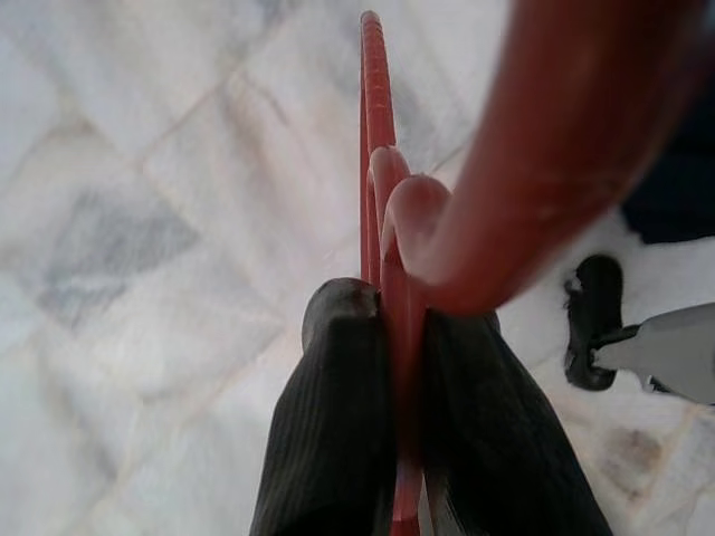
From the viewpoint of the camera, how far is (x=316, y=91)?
0.624 m

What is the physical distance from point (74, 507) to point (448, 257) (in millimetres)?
884

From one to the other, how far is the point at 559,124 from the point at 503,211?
0.77 inches

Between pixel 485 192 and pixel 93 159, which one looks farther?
pixel 93 159

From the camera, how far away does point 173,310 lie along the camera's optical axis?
67.5 centimetres

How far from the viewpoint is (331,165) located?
639 mm

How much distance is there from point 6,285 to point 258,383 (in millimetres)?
405

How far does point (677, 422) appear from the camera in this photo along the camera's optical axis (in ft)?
2.240

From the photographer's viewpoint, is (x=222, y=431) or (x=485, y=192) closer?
(x=485, y=192)

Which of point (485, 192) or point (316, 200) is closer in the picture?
point (485, 192)

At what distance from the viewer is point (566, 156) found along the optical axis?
0.293 feet

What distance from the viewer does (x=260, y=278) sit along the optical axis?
664mm

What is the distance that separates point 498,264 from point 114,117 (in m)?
0.691

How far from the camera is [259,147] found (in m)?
0.637

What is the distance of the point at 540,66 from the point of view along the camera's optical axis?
0.292 ft

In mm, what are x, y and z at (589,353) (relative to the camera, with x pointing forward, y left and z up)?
(552, -275, -104)

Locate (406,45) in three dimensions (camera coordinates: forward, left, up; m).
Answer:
(0.613, -0.059, 0.300)

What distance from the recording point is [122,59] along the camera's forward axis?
622 millimetres

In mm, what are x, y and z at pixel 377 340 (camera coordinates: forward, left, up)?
(69, -2, -11)

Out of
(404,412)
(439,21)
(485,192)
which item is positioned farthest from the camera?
(439,21)

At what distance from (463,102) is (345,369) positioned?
2.059 ft

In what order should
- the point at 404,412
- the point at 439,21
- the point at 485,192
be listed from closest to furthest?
the point at 404,412 < the point at 485,192 < the point at 439,21

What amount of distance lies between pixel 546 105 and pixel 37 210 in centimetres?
76.4
